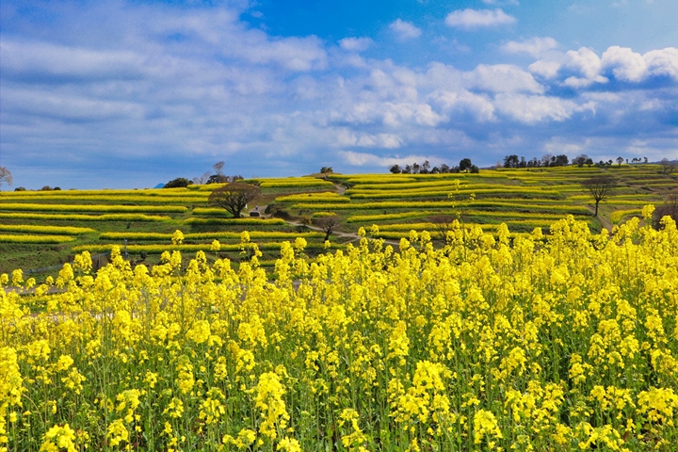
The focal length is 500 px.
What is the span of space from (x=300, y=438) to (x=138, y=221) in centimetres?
5444

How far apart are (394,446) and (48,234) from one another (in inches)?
2115

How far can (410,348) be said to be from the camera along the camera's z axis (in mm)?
9375

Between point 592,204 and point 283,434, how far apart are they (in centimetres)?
7258

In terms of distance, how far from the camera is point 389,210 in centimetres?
6153

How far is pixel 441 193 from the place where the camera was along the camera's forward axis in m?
68.7

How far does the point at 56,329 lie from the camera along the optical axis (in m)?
10.9

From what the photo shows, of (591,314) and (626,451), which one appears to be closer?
(626,451)

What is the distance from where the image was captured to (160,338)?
970 cm

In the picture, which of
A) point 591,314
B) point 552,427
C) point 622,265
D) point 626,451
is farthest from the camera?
point 622,265

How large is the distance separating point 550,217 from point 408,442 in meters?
54.5

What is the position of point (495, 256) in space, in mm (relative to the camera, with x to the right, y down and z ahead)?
(4471, 873, 14234)

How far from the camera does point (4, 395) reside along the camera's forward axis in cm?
595

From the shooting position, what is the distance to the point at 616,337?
792 centimetres

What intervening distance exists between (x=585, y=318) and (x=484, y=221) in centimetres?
4574

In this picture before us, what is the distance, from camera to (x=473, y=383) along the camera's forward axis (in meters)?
7.79

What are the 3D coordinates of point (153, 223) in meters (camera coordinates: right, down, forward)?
(-20.65, -0.26, 55.72)

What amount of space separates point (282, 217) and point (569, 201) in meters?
39.5

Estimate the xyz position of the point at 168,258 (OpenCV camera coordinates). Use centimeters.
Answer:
(-436, 83, 1274)

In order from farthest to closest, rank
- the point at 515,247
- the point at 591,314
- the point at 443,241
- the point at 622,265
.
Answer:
the point at 443,241, the point at 515,247, the point at 622,265, the point at 591,314

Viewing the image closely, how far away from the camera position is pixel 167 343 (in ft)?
34.8

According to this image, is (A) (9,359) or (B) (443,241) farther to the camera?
(B) (443,241)

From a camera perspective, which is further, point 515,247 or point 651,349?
point 515,247
